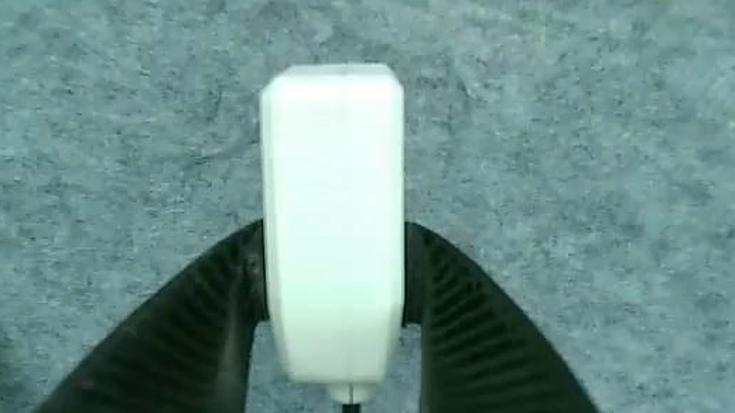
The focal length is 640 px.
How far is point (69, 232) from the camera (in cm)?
19.3
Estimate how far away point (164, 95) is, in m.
0.175
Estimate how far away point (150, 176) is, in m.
0.184
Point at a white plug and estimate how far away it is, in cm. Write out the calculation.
Location: (332, 119)
Opposite edges: (265, 233), (403, 233)
Span in the image = 403 - 265 = 138 px
Physical span ≈ 2.4 cm
Depth = focal length × physical span / span in the image = 640 × 2.4 / 138 = 11.1 cm
